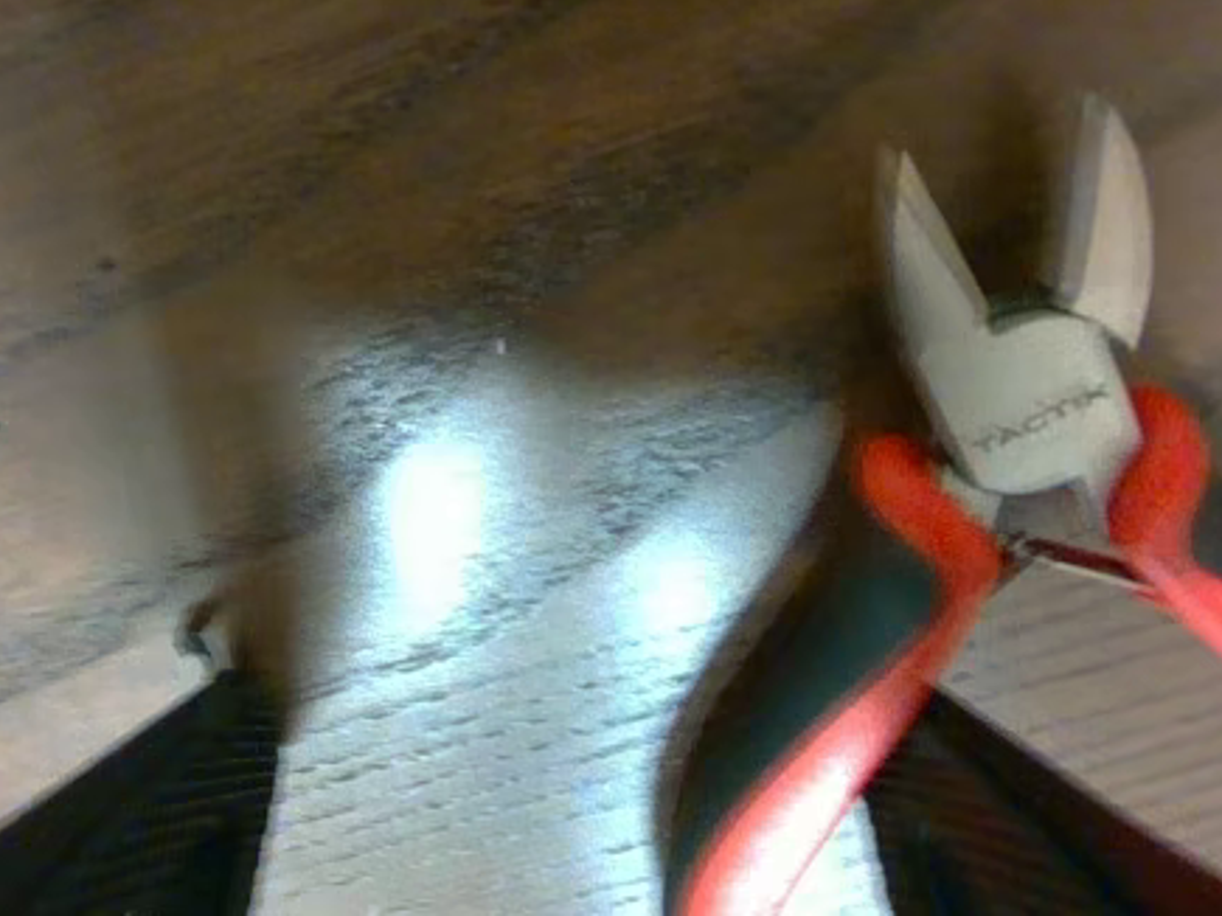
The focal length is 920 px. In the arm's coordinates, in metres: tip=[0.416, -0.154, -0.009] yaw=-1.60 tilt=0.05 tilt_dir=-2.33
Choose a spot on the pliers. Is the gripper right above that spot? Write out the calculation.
Pliers: pixel (1060, 484)
Where the gripper would land: (559, 722)
Gap right in the picture ≈ 0.040 m
Gap up in the picture ≈ 0.035 m
Picture right, in the arm's axes = (cos(yaw), sin(yaw)) = (cos(-1.60), sin(-1.60)) = (-0.029, -1.000)
Picture up, in the arm's axes = (-sin(yaw), cos(yaw)) = (1.000, -0.029)
Move = gap right × picture right + gap up × picture up = 0.040 × (-0.029, -1.000) + 0.035 × (1.000, -0.029) = (0.034, -0.041) m
New position = tip + move = (0.416, -0.154) + (0.034, -0.041) = (0.450, -0.195) m
Distance to move = √(0.034² + (-0.041)²) = 0.053 m
Lined up (within 0.02 m)? 0.053 ≥ 0.02, so no
